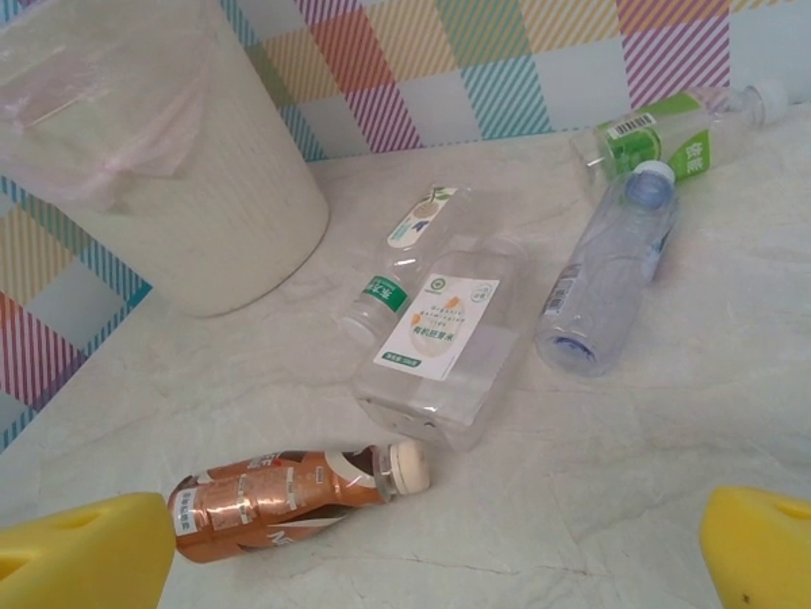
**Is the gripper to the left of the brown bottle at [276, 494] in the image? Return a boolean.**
False

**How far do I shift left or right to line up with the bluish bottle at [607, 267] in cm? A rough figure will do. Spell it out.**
Eleven centimetres to the right

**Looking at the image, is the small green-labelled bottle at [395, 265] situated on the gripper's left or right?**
Left

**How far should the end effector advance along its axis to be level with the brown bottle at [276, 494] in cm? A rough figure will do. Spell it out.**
Seventeen centimetres

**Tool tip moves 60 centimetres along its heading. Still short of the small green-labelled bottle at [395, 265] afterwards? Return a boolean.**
False

